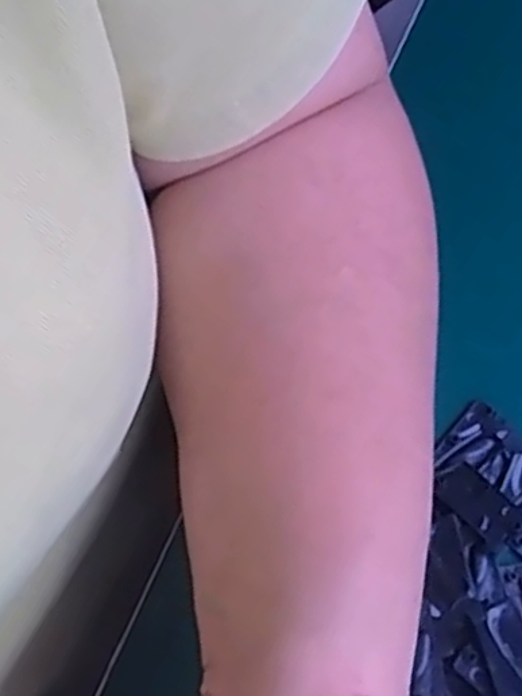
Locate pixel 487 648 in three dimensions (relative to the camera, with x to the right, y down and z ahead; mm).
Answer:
(69, 91, 251)

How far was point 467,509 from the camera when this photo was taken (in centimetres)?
27.3

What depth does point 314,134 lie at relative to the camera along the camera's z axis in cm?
24.8

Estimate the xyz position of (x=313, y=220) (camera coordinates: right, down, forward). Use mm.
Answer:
(15, -36, 235)

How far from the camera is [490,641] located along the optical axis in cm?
25.1

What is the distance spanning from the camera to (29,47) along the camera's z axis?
0.542 ft

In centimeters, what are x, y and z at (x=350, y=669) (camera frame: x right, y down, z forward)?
(1.8, 6.5, 16.9)

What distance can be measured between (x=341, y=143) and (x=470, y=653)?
0.161 m

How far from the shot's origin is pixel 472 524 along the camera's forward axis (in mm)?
269

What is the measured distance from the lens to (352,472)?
194 mm

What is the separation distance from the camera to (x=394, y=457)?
20.0cm

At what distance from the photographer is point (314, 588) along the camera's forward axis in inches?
7.03

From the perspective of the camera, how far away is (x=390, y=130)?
26.6cm

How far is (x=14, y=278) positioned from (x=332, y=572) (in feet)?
0.301
